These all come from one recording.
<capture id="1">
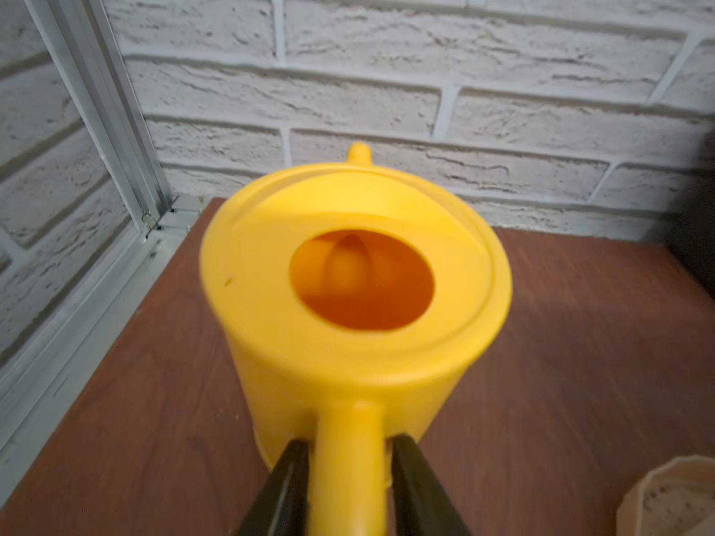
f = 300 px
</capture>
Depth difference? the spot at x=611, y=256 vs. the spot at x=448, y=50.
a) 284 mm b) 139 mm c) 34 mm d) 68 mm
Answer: d)
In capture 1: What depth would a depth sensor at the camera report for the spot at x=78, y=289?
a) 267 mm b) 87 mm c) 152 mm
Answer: a)
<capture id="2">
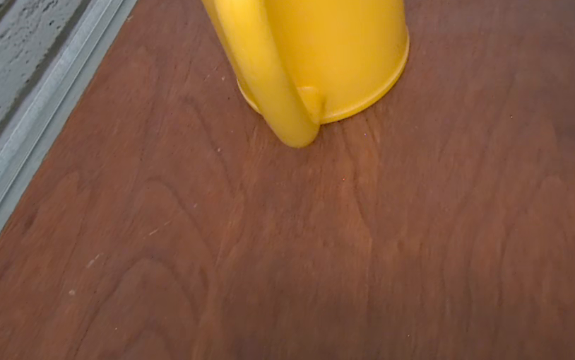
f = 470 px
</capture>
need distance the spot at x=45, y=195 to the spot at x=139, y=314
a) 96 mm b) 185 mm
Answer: a)
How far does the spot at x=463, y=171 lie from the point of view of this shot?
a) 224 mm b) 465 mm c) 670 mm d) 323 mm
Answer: a)
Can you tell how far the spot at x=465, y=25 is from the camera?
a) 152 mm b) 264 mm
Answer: b)
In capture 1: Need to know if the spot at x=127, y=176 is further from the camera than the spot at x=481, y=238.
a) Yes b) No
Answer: a)
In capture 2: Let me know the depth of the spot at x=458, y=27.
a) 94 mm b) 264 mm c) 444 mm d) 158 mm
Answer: b)
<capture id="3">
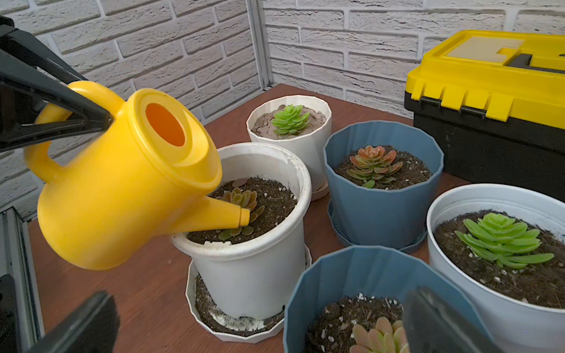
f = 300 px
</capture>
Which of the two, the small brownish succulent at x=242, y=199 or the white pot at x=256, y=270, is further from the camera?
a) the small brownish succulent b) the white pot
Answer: a)
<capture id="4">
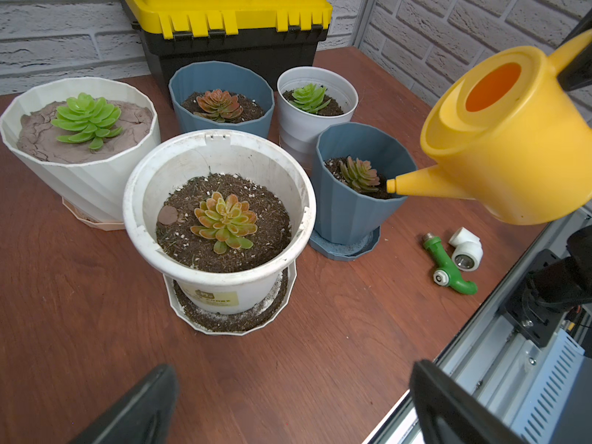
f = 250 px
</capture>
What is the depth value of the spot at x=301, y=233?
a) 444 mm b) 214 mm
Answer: b)
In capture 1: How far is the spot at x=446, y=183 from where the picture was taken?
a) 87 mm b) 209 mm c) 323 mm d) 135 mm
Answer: c)
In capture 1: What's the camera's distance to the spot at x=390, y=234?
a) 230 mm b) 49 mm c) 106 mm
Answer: c)
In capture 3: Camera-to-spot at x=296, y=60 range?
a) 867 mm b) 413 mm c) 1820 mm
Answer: a)
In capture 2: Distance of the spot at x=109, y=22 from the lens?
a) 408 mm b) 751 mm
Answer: a)
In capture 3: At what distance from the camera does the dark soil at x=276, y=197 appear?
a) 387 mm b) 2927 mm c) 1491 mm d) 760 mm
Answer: a)
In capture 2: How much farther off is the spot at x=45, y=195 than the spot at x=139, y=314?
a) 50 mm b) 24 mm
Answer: a)
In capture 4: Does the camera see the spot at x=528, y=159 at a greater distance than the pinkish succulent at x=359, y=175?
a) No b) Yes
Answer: a)
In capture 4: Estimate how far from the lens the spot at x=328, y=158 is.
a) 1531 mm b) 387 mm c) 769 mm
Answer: b)
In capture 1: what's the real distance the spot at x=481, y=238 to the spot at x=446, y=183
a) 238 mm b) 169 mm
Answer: a)
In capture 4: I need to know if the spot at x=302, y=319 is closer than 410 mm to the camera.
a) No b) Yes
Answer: b)
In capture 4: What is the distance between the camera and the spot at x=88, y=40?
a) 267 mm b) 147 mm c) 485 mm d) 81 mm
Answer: c)
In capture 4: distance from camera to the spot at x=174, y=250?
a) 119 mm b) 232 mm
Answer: b)
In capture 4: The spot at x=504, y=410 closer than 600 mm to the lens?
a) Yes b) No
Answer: a)
